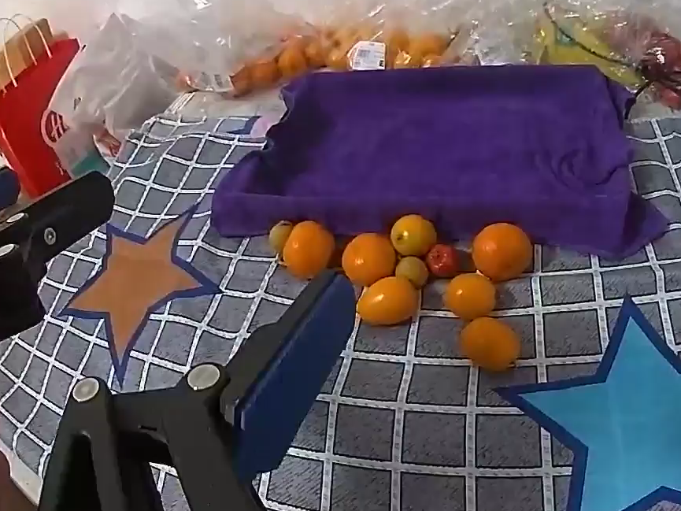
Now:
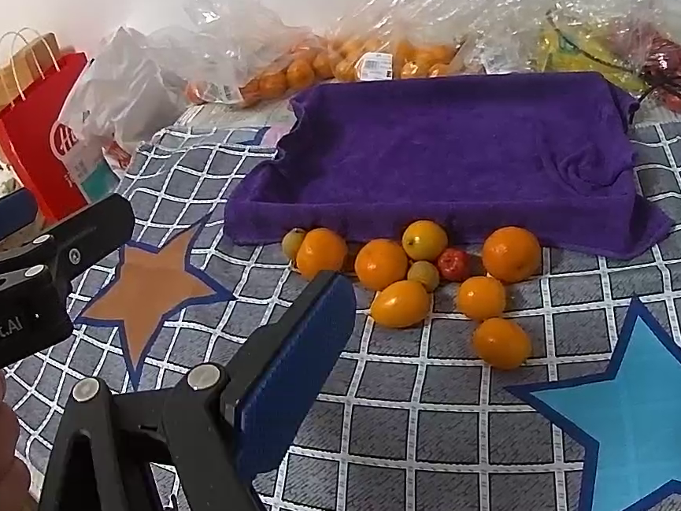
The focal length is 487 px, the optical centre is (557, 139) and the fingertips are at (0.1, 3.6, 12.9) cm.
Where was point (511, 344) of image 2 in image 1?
[500, 344]
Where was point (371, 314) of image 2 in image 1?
[359, 311]
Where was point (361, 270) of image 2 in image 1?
[348, 265]
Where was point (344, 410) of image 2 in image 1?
[329, 409]
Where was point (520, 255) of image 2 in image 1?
[510, 252]
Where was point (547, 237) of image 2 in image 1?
[539, 234]
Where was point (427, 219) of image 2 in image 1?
[416, 213]
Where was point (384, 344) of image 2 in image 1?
[371, 342]
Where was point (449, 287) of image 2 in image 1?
[438, 284]
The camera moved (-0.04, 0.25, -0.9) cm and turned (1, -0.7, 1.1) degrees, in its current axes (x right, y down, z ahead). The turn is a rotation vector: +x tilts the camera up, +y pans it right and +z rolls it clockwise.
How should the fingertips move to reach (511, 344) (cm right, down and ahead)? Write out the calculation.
Same point in image 1: (500, 344)
Lens distortion: large, but it mostly cancels out here
With the camera's turn undone = (500, 344) rotated by (-1, 0.7, -1.1) degrees = (510, 355)
Parallax in y = 355 - 344 = 11 px
Pixels from centre = 355 - 139 = 216 px
Depth = (focal length · move down - pixels from centre · move ahead) / parallax = (487 · 0.25 - 216 · (-0.9)) / 11 = (121.75 - (-194.4)) / 11 = 316.15 / 11 = 28.7 cm
Right of the camera ≈ -2.9 cm
Down from the camera ≈ 13.0 cm
From the fingertips = (right, down, depth) - fingertips = (-2.9, 13.0, 28.7) - (0.1, 3.6, 12.9) = (-3.0, 9.4, 15.8) cm
Between the fingers? no
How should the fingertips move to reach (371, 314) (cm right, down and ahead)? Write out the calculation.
Same point in image 1: (359, 311)
Lens distortion: too large to triangulate
Depth by eye ≈ 30.1 cm
Right of the camera ≈ -12.7 cm
Down from the camera ≈ 12.0 cm
From the fingertips = (right, down, depth) - fingertips = (-12.7, 12.0, 30.1) - (0.1, 3.6, 12.9) = (-12.8, 8.4, 17.2) cm
Between the fingers? no
